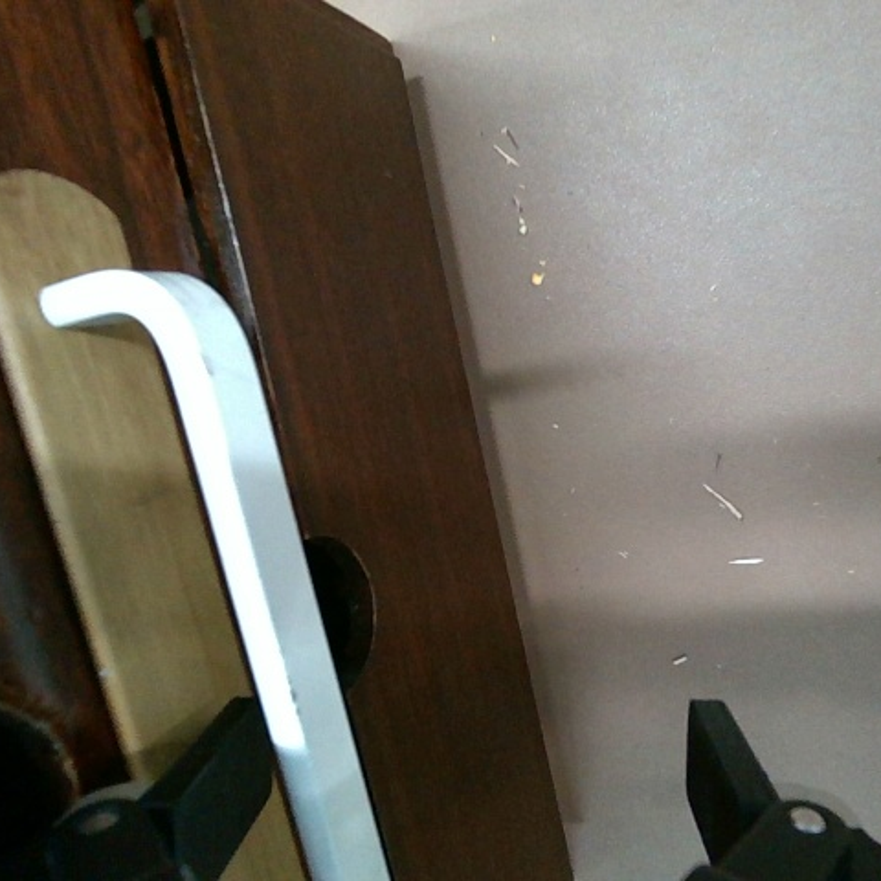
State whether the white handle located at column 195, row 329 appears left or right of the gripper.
left
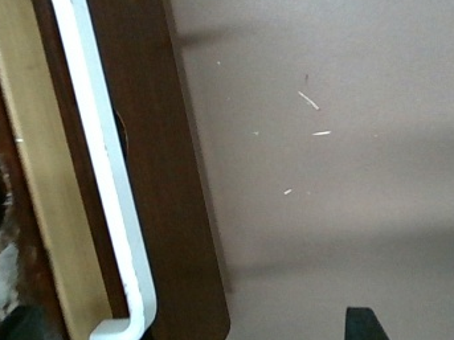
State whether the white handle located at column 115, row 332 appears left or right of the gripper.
left
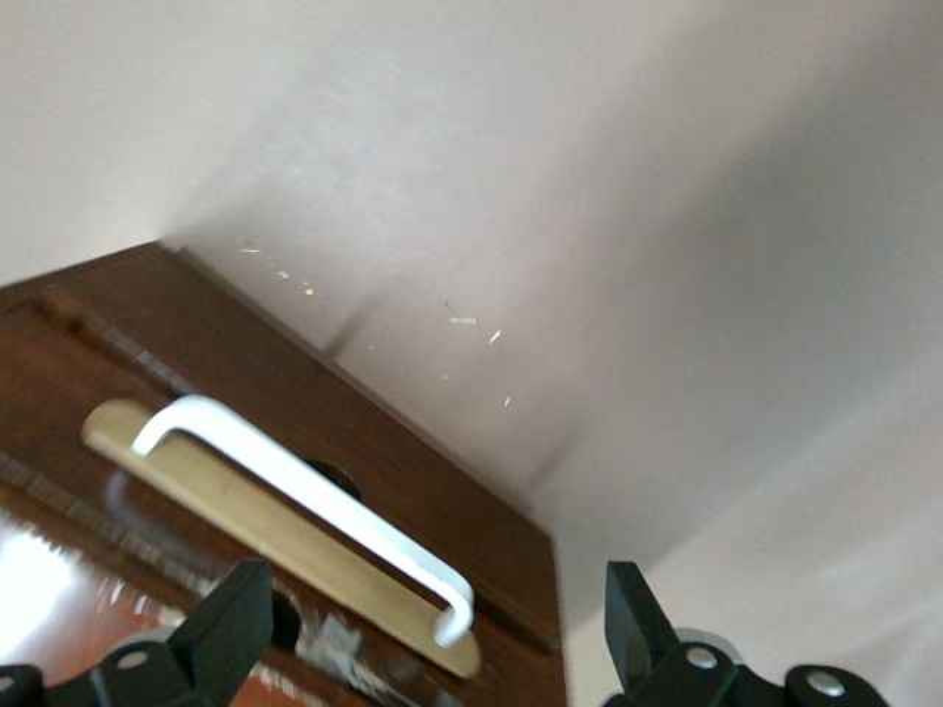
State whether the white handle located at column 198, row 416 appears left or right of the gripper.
left
